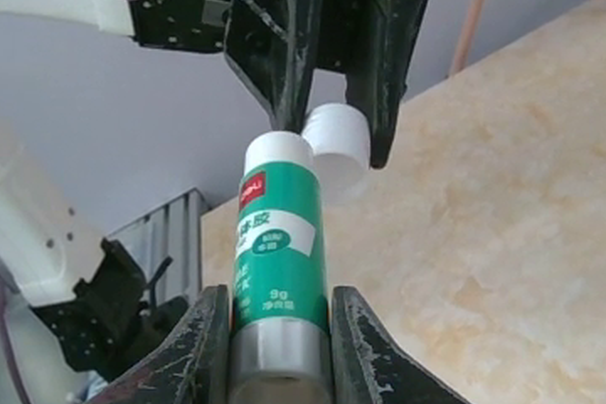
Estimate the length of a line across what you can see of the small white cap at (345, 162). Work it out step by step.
True size ≈ 2.6 cm
Endpoints: (327, 105), (356, 195)
Size in pixels = √((356 − 327)² + (195 − 105)²) = 95 px
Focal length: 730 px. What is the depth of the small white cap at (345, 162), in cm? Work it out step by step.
Depth = focal length × true size / size in pixels = 730 × 2.6 / 95 = 20.0 cm
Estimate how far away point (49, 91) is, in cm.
83.3
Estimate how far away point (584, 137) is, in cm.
63.5
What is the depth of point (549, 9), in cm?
82.4
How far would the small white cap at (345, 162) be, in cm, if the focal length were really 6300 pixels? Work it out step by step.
Depth = focal length × true size / size in pixels = 6300 × 2.6 / 95 = 172.4 cm
